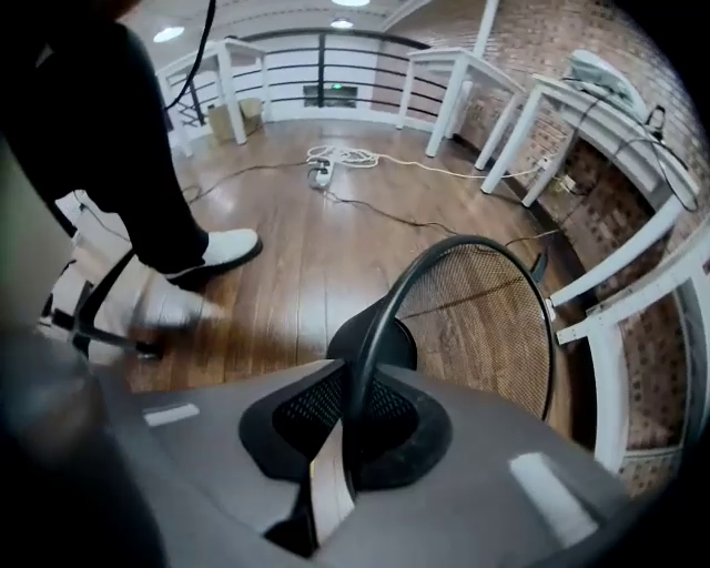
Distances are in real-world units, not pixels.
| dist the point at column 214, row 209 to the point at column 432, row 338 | 83.1 cm |
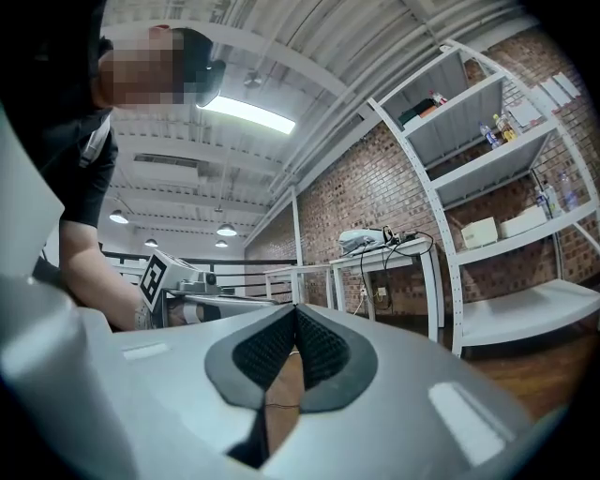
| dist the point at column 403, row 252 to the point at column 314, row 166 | 222.4 cm |
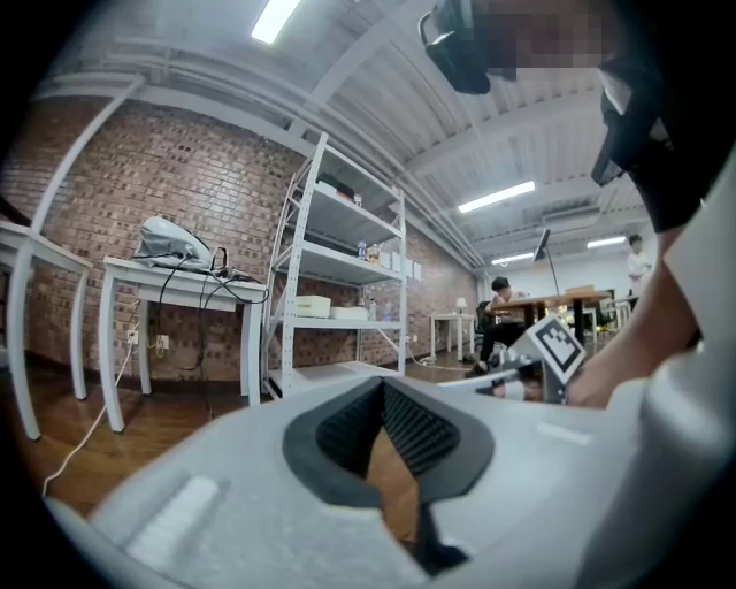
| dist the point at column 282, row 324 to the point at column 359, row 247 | 84.6 cm |
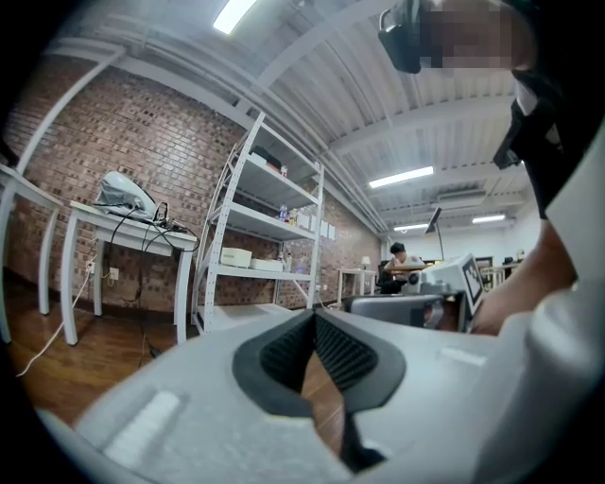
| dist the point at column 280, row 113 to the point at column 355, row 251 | 319.3 cm |
